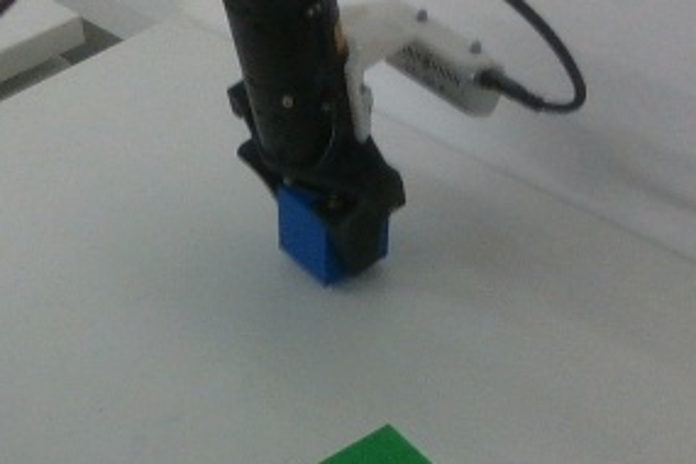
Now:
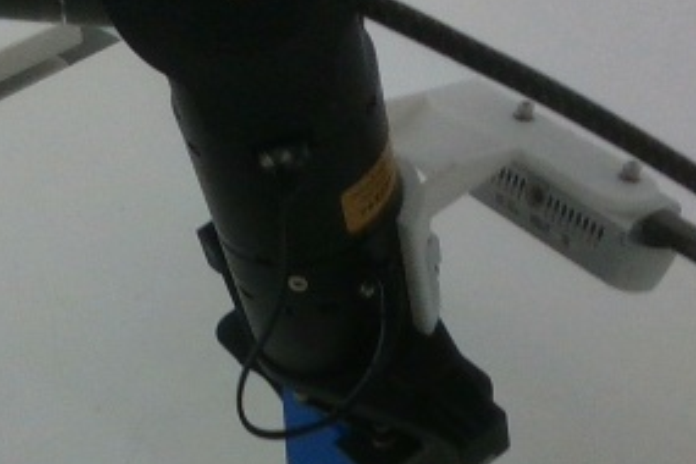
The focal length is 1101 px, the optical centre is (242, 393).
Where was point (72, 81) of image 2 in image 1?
[73, 81]
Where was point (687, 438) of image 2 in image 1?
[689, 441]
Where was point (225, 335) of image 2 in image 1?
moved
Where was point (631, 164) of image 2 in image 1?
moved
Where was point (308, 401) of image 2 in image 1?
moved
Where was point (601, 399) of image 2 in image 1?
[604, 401]
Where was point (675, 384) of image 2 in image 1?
[677, 387]
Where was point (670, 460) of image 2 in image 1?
[672, 463]
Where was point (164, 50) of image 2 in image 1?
moved
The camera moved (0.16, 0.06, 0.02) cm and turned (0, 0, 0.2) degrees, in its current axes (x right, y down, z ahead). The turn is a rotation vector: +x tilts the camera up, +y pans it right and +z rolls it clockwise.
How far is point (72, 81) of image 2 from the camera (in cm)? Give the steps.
Same point in image 1: (73, 81)
Lens distortion: small
Without the rotation = (73, 81) rotated by (0, 0, -0.2) degrees = (72, 82)
Shift in y = 82 - 81 = 1 px, too small to triangulate
Estimated depth ≈ 86.8 cm
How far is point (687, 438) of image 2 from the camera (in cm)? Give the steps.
Same point in image 1: (689, 441)
Lens distortion: small
Without the rotation = (689, 441) rotated by (0, 0, -0.2) degrees = (689, 439)
Shift in x = 689 - 687 = 2 px, too small to triangulate
Estimated depth ≈ 61.2 cm
